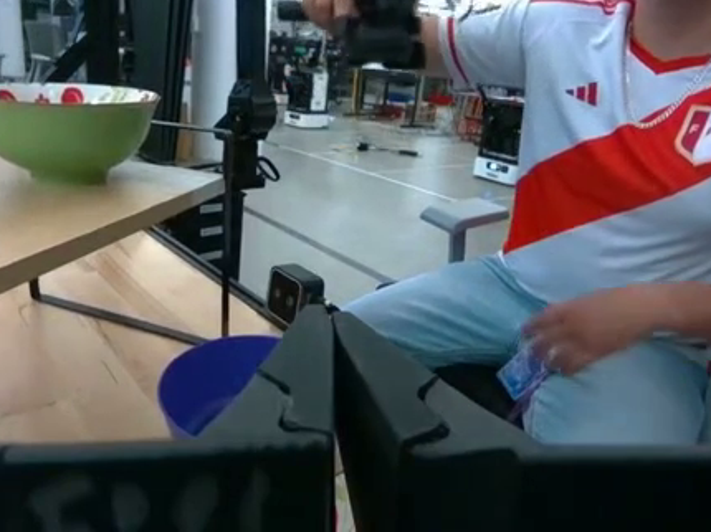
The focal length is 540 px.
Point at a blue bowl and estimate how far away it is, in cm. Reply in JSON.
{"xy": [207, 375], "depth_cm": 34.2}
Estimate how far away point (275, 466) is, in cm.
3.6
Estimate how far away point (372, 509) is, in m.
0.073
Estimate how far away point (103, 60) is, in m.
0.719
